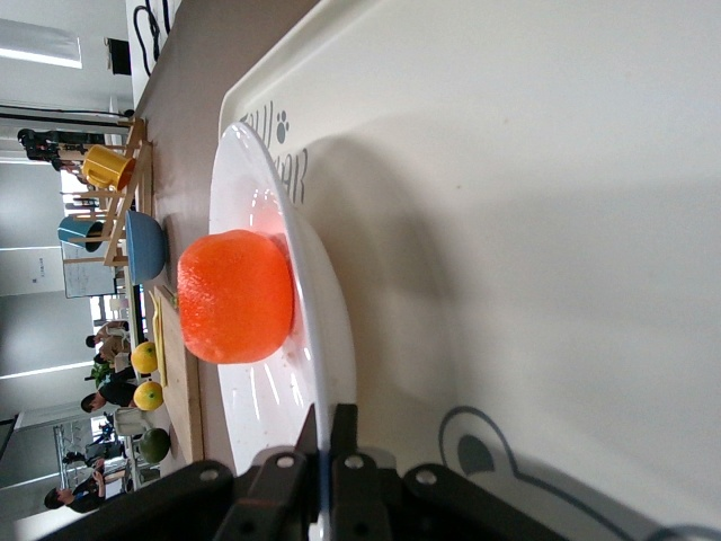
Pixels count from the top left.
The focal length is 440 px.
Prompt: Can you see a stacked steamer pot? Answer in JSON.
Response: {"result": false}

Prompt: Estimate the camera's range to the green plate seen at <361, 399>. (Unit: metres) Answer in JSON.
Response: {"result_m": null}

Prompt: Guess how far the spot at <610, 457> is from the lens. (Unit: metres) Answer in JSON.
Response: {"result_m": 0.099}

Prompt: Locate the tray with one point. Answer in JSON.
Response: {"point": [541, 225]}

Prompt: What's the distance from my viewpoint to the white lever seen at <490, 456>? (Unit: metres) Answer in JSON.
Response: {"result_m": null}

